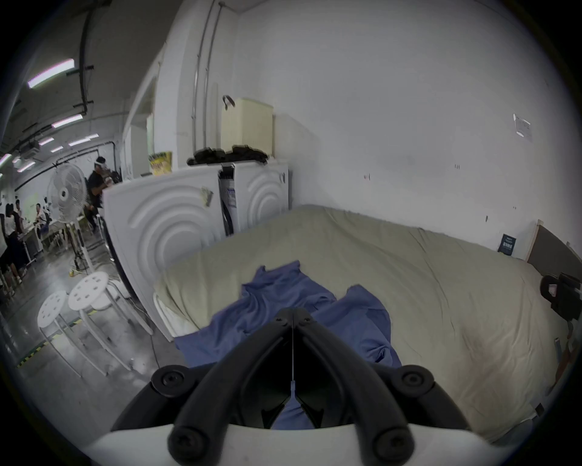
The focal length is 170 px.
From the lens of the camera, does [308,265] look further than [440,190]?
No

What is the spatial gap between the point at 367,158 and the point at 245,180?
829 millimetres

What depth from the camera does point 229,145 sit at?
3.615 ft

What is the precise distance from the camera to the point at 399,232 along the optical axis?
840 mm

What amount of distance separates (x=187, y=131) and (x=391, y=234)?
1809 mm

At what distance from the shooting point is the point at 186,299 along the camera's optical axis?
0.393 metres

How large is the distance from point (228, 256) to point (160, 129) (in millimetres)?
1770

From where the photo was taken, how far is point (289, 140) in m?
1.316

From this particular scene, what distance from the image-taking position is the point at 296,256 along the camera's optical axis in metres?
0.621

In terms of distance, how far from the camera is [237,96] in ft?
4.618

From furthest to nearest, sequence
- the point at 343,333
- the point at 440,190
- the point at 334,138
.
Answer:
the point at 334,138
the point at 440,190
the point at 343,333

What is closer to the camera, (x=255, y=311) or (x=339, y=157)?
(x=255, y=311)

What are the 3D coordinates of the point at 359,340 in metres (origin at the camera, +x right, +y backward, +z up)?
(0.147, -0.306, -0.228)

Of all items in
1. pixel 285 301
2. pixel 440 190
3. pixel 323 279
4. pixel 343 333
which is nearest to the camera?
pixel 343 333

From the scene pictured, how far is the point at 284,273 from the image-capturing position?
0.507m

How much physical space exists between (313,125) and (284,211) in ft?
2.373

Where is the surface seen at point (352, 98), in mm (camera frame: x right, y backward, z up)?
(433, -929, 966)

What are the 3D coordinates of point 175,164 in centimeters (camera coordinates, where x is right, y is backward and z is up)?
(-103.0, -123.1, 61.6)

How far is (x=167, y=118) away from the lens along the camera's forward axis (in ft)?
3.757

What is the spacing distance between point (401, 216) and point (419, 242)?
376mm

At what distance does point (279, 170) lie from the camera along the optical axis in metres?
1.182

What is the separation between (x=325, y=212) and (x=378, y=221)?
0.350 meters

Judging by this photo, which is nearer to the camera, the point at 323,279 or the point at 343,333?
the point at 343,333
